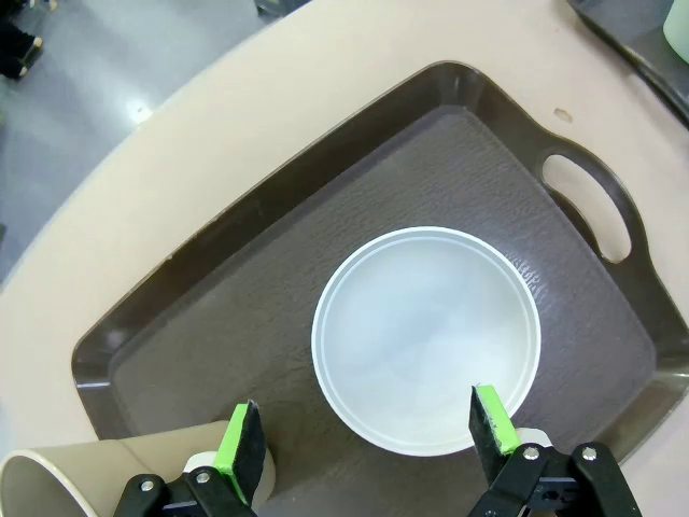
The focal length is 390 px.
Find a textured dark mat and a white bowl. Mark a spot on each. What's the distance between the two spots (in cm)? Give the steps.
Textured dark mat: at (430, 183), depth ≈ 25.7 cm
White bowl: at (425, 333), depth ≈ 23.2 cm
Offset in the image plane ≈ 9.7 cm
Depth offset = 25.7 - 23.2 = 2.5 cm
Total distance = sqrt(offset in the image plane^2 + depth offset^2) = sqrt(9.7^2 + 2.5^2) = 10.0 cm
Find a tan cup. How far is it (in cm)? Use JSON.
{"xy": [44, 485], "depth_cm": 12.1}
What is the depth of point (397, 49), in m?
0.29
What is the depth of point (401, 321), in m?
0.24
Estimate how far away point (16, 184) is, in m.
1.59
